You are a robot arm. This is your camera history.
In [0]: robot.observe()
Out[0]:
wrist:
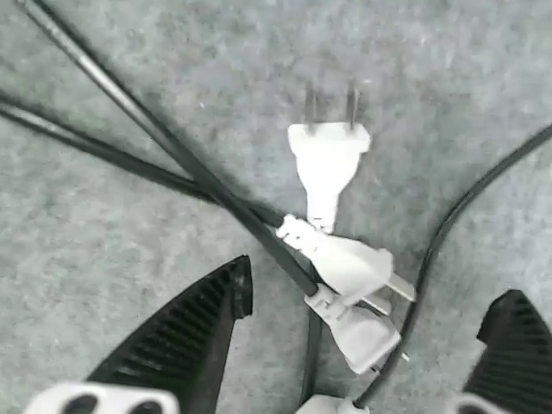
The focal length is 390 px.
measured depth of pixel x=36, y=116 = 11.1 centimeters
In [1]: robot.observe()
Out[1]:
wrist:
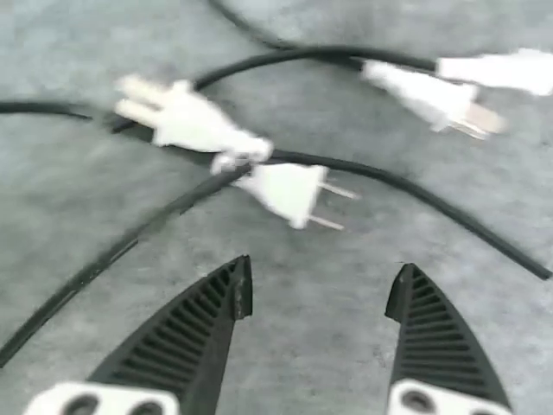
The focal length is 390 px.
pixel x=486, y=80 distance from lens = 15.6 centimeters
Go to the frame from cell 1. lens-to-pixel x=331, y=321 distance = 15.8 centimeters
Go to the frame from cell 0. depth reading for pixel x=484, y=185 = 13.3 centimeters
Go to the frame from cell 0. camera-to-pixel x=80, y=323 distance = 14.1 centimeters
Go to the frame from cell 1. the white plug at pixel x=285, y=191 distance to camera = 14.0 centimeters
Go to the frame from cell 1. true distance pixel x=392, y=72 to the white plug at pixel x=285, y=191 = 6.3 centimeters
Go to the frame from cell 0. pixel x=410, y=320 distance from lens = 15.4 centimeters
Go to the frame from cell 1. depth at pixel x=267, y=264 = 15.6 centimeters
